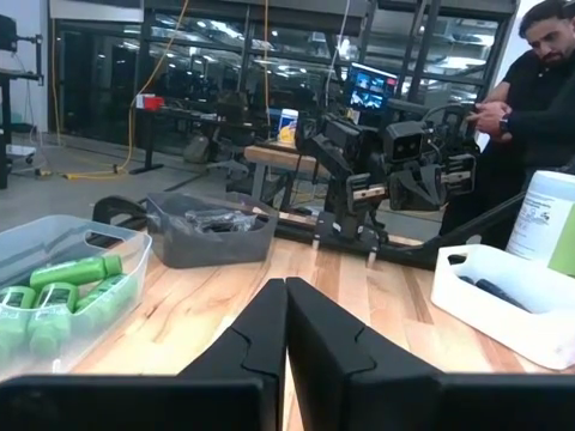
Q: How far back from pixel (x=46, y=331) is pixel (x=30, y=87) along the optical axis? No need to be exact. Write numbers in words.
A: One hundred forty-six inches
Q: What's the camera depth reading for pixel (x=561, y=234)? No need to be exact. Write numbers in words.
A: Twenty-four inches
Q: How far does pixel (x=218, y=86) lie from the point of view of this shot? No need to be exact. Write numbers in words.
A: One hundred sixty inches
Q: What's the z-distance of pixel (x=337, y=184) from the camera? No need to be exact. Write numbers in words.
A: Twenty-nine inches
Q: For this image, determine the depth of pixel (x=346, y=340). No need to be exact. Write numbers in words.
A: Three inches
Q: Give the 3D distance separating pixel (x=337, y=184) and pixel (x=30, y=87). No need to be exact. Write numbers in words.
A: One hundred eighty inches
